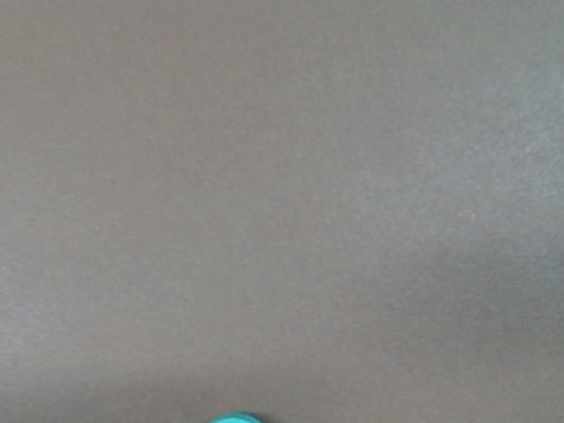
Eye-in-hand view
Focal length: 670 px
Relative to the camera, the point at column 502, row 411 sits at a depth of 17.0 centimeters.
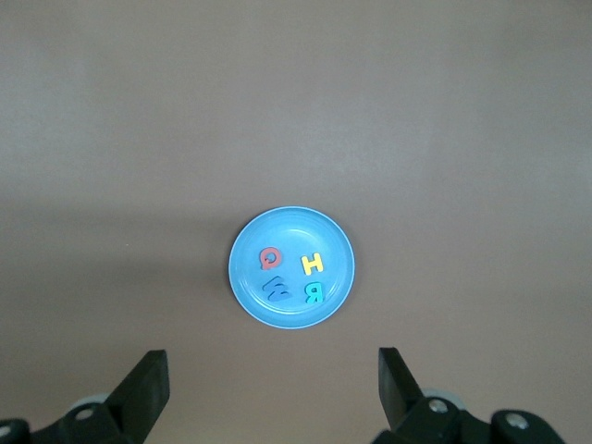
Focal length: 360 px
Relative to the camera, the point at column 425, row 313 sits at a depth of 60.3 centimeters.
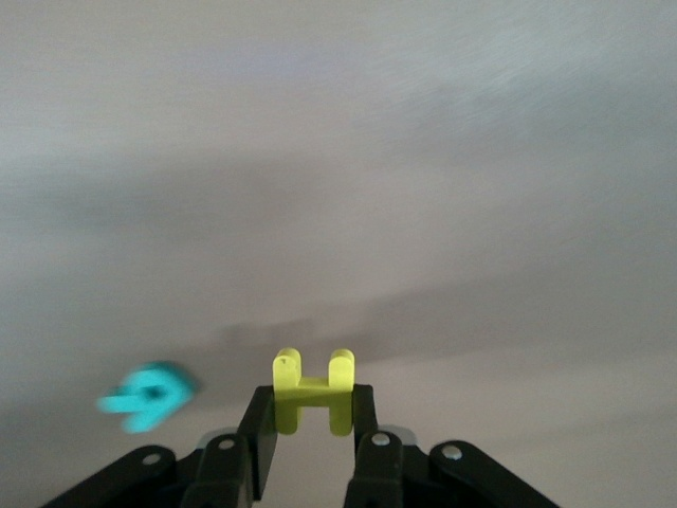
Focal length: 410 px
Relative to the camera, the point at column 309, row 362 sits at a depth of 20.3 centimeters.
